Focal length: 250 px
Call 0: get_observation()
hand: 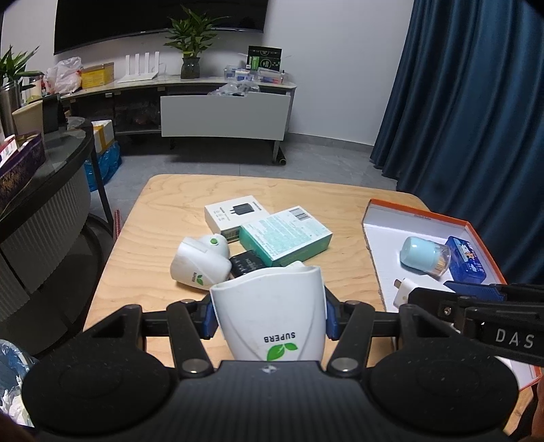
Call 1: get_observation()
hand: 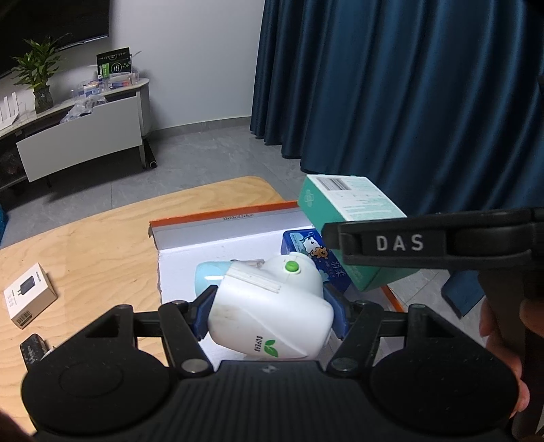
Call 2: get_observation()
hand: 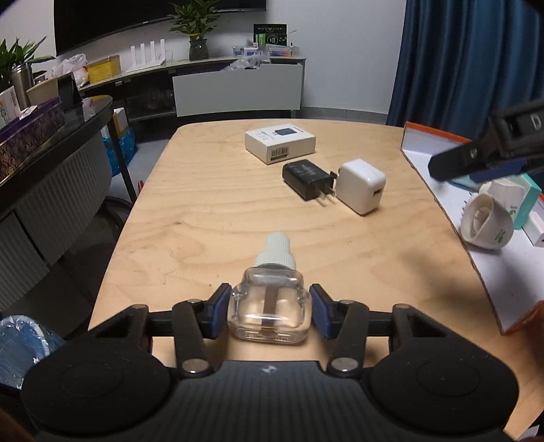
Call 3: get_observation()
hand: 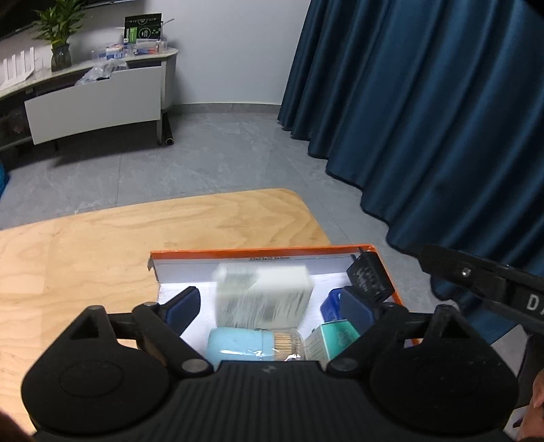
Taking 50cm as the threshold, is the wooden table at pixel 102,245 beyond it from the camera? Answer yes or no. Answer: no
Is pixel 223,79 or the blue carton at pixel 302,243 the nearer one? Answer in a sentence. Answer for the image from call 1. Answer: The blue carton at pixel 302,243 is closer.
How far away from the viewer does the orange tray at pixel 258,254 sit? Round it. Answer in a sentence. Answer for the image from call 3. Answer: The orange tray at pixel 258,254 sits about 23cm away.
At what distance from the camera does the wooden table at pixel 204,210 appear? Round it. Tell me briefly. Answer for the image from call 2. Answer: Looks like 24cm.
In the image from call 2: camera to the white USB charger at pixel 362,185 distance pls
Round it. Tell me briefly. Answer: 22cm from the camera.
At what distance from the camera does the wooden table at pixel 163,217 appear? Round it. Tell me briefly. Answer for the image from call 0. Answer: Roughly 35cm from the viewpoint.
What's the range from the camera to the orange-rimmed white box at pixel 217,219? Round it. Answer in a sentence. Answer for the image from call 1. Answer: It's roughly 31cm from the lens.
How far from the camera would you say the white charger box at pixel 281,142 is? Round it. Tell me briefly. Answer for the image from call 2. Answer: About 30cm.
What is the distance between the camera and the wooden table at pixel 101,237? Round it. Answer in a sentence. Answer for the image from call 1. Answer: The wooden table at pixel 101,237 sits about 32cm away.
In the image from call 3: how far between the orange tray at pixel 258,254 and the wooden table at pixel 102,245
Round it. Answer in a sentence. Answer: It comes to 19cm.
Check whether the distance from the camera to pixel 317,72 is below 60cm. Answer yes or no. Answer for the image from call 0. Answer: no
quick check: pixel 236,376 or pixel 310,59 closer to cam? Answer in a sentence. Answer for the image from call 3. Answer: That would be pixel 236,376.
